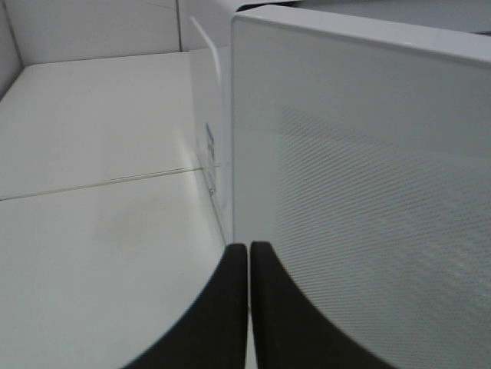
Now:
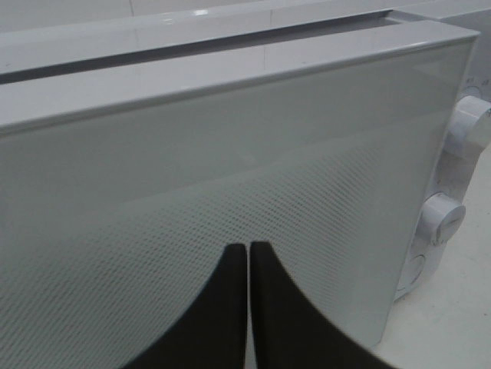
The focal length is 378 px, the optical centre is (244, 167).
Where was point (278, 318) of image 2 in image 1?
on the gripper
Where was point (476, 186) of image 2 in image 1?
out of view
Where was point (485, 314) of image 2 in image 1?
out of view
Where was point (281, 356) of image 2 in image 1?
on the gripper
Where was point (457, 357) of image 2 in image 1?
out of view
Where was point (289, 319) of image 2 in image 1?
on the gripper
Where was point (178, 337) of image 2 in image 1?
on the gripper
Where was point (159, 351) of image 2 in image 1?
on the gripper
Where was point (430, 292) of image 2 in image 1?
out of view
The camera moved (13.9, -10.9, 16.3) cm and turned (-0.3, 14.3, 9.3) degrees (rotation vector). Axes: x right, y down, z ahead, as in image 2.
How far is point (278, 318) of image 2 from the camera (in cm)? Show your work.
In image 1: it moves with the camera, so can't triangulate
Depth ≈ 7.7 cm
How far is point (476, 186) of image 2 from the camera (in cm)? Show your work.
In image 1: out of view, so can't triangulate
Depth ≈ 49.6 cm
